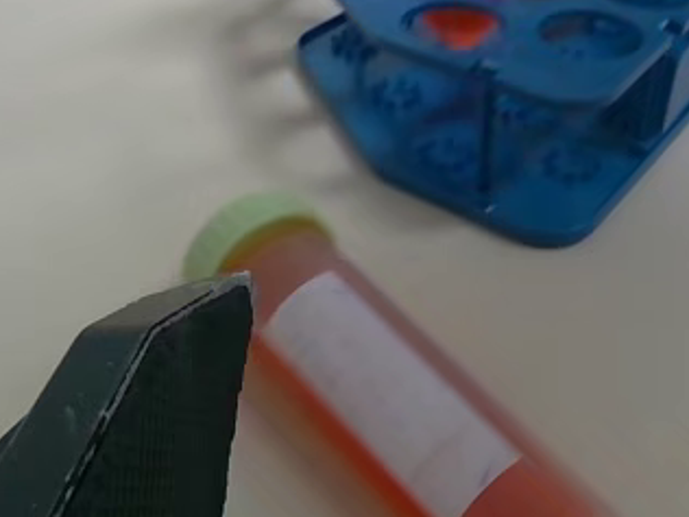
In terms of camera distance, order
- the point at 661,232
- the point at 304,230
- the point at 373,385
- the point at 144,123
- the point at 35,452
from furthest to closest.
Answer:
the point at 144,123 → the point at 661,232 → the point at 304,230 → the point at 373,385 → the point at 35,452

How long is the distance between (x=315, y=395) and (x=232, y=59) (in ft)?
0.542

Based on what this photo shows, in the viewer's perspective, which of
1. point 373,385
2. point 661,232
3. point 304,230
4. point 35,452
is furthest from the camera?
point 661,232

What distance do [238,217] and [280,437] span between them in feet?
0.155

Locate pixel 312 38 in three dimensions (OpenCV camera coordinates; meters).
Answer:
(-0.011, -0.079, 0.309)

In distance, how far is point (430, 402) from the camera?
15.3 centimetres

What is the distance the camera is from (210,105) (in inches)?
10.87

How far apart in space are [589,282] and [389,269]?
0.164ft

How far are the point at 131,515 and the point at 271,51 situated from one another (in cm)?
25.1

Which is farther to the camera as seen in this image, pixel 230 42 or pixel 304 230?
pixel 230 42

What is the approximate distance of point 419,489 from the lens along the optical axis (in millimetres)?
147

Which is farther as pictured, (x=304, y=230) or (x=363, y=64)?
(x=363, y=64)

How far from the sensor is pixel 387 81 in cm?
28.0

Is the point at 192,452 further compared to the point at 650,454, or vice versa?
the point at 650,454

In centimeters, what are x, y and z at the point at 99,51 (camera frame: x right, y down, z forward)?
(-8.3, -7.1, 30.4)

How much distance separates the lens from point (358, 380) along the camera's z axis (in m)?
0.161

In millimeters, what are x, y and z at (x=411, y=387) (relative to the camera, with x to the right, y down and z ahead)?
(12, 23, 156)

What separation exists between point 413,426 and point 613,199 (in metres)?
0.111

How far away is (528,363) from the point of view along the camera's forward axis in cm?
19.0

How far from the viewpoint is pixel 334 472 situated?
17.0cm

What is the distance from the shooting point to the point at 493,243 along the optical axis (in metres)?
0.224

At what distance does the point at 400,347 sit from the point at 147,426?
0.300 ft

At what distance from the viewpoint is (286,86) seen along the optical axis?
0.287m
